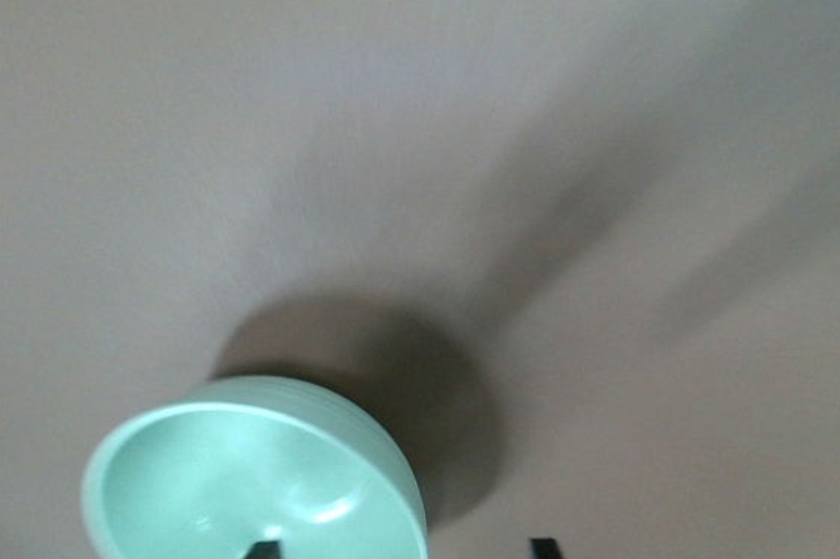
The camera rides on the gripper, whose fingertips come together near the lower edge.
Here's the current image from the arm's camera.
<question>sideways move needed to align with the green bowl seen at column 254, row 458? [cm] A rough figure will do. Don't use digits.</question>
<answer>left: seven centimetres</answer>
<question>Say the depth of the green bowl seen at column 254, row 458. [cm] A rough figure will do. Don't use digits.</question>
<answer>twenty-five centimetres</answer>
